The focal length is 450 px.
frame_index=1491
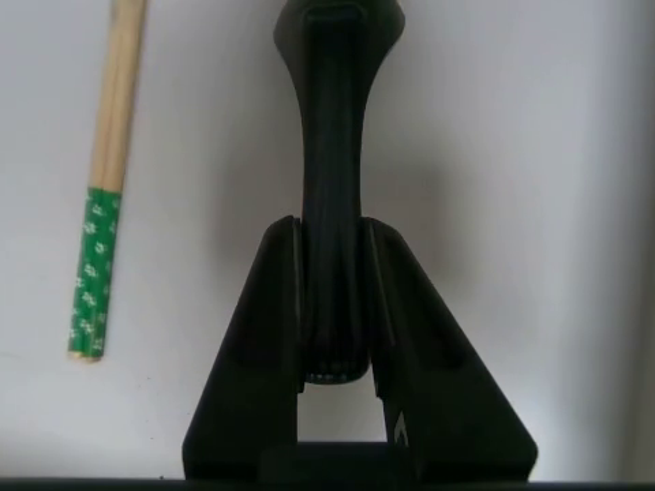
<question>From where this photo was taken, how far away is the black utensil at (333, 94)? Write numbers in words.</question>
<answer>Fifteen centimetres</answer>
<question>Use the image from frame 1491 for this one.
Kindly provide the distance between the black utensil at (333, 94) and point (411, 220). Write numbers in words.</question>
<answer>Eight centimetres</answer>
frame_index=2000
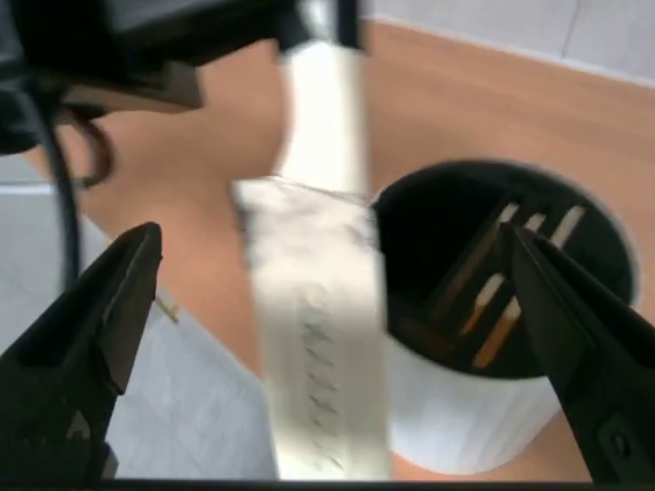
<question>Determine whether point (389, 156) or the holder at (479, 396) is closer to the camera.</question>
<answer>The holder at (479, 396)</answer>
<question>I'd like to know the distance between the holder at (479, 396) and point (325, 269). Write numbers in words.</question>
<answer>Fourteen centimetres</answer>
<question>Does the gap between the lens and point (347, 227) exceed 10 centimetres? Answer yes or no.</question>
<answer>Yes</answer>
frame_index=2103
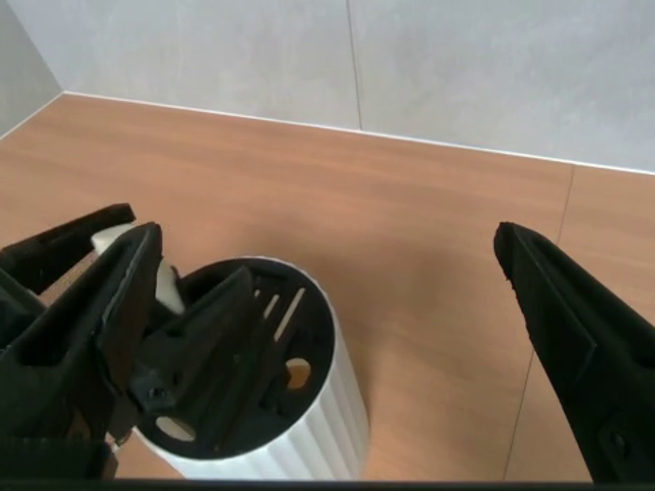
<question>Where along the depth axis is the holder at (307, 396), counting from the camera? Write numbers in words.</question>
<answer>Twenty-seven centimetres</answer>
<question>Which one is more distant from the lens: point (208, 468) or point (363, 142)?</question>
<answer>Point (363, 142)</answer>
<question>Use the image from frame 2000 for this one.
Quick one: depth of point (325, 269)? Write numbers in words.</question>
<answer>Fourteen centimetres</answer>
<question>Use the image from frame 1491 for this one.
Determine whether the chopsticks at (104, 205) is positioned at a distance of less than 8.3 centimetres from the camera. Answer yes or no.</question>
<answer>No</answer>
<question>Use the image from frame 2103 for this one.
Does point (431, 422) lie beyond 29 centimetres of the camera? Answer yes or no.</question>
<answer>Yes</answer>
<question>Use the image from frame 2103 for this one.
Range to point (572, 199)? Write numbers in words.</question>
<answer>Sixty-one centimetres</answer>
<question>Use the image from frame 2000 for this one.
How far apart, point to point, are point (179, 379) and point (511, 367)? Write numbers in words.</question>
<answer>One hundred thirty-four centimetres</answer>
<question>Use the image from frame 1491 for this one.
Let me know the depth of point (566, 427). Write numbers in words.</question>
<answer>Nineteen centimetres</answer>
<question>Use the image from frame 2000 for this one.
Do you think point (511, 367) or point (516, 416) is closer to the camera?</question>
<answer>Point (511, 367)</answer>
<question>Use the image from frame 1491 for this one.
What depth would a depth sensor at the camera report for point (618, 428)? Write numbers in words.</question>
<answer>Eighteen centimetres</answer>
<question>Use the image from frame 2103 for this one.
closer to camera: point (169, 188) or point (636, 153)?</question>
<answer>Point (636, 153)</answer>
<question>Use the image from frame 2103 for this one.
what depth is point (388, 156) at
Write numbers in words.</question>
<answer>Seventy-two centimetres</answer>
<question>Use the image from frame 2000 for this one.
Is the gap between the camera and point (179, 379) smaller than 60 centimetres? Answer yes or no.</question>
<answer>No</answer>
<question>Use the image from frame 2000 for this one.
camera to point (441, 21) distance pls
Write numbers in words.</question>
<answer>Seventy-four centimetres</answer>
